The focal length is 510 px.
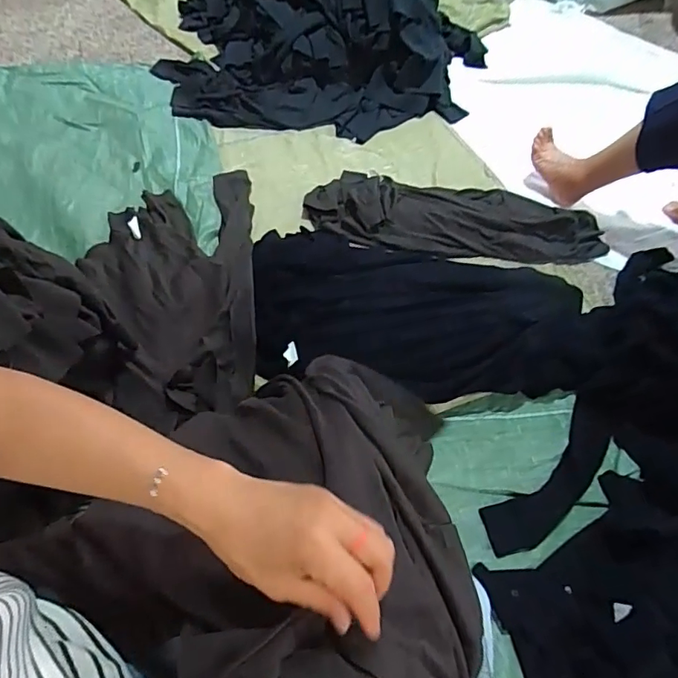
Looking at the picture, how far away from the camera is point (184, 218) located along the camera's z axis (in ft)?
3.854

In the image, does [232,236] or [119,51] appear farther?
[119,51]

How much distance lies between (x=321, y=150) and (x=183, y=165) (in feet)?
1.189

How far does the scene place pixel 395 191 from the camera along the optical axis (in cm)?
126.9

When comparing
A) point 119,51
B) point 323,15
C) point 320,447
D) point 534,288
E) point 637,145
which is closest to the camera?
point 320,447

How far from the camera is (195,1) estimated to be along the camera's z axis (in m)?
1.681

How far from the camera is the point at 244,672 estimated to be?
0.325 m

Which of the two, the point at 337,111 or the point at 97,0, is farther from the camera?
the point at 97,0

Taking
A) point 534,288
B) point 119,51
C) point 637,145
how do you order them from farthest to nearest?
point 119,51, point 637,145, point 534,288

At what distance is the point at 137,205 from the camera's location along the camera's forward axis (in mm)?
1191

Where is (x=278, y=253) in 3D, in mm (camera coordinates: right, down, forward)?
(-123, -174, 1026)

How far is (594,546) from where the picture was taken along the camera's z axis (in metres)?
0.823

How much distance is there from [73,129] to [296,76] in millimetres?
608

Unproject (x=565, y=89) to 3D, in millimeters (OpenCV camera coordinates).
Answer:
(702, -774, 1573)

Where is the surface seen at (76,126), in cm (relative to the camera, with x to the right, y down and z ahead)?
(-68.5, -55.3, 132.2)

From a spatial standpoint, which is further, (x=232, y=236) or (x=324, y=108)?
(x=324, y=108)

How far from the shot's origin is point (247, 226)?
117.8cm

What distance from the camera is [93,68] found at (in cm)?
142.2

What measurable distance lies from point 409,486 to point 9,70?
5.236ft

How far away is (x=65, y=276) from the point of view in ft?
2.411

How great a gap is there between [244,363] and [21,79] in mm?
1118

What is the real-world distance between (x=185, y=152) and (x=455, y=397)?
0.933 m

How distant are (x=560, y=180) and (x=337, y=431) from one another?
3.751ft
